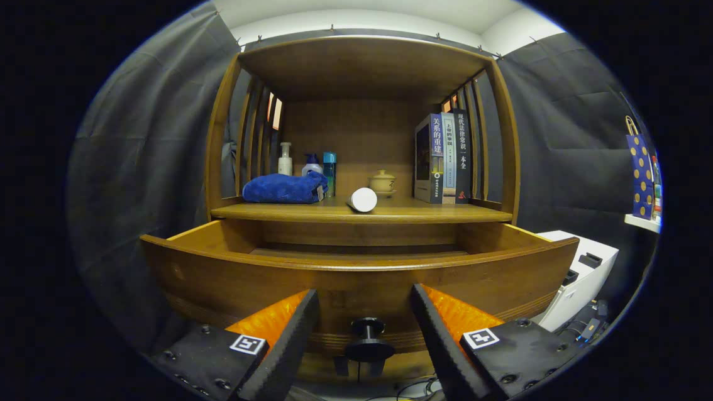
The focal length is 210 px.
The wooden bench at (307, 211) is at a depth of 33.5 cm.
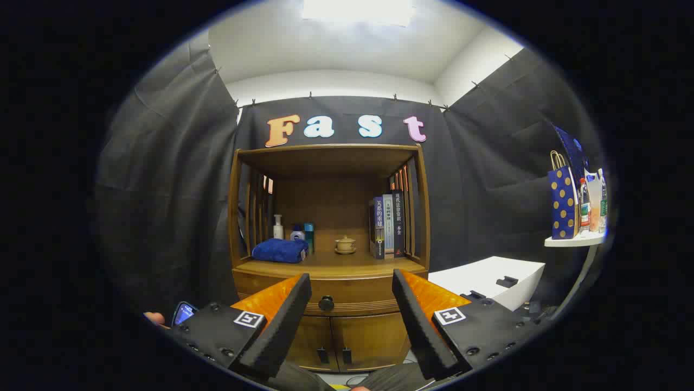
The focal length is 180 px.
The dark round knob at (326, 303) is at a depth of 36.8 cm.
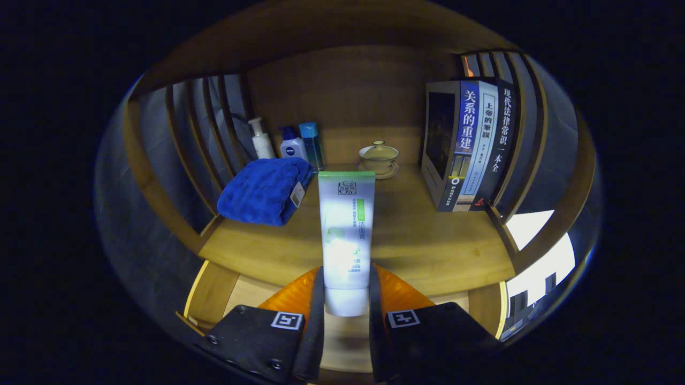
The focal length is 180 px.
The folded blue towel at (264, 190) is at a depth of 29.8 cm.
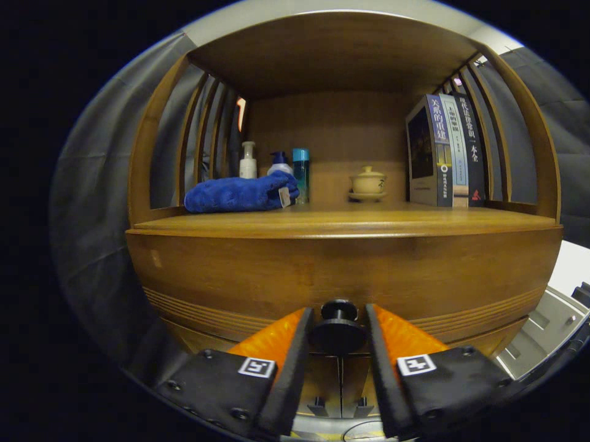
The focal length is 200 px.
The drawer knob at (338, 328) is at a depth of 10.5 cm.
